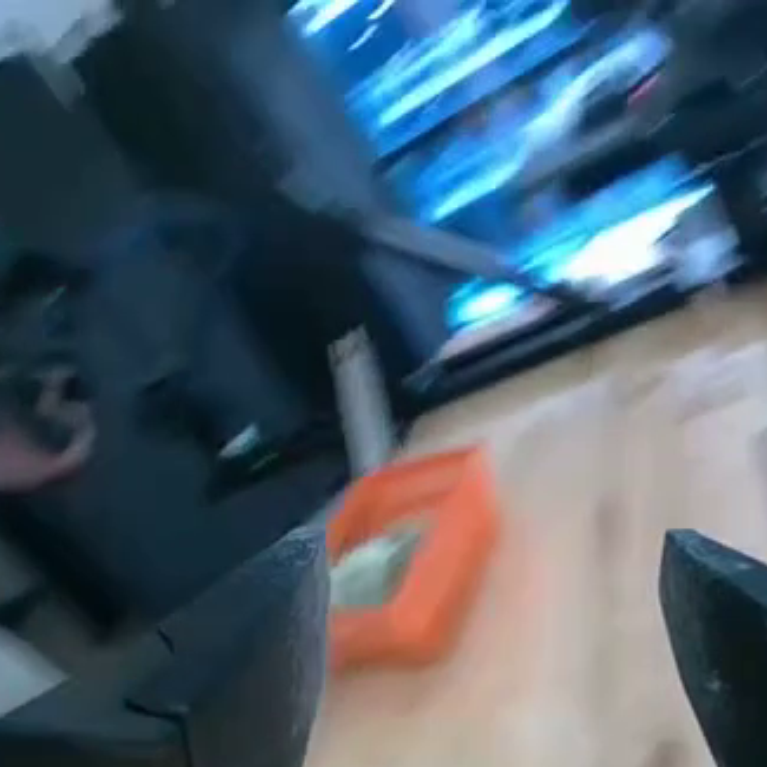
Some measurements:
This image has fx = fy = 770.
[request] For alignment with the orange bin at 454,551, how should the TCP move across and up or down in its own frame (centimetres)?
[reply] Go 0.4 cm to the right and 18.9 cm down.
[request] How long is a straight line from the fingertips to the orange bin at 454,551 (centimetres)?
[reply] 38.3 cm away.
